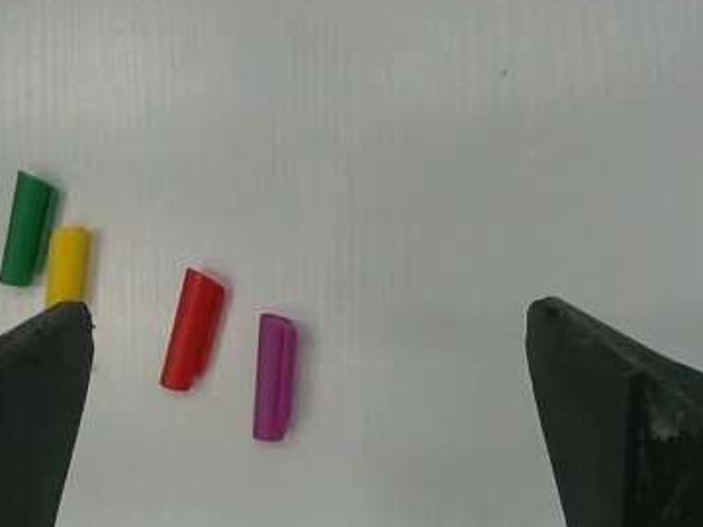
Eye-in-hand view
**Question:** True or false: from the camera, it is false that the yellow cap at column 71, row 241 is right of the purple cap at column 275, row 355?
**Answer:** true

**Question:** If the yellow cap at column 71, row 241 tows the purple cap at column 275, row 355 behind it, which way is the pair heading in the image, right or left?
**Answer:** left

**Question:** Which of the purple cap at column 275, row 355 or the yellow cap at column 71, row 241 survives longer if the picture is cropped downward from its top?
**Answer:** the purple cap

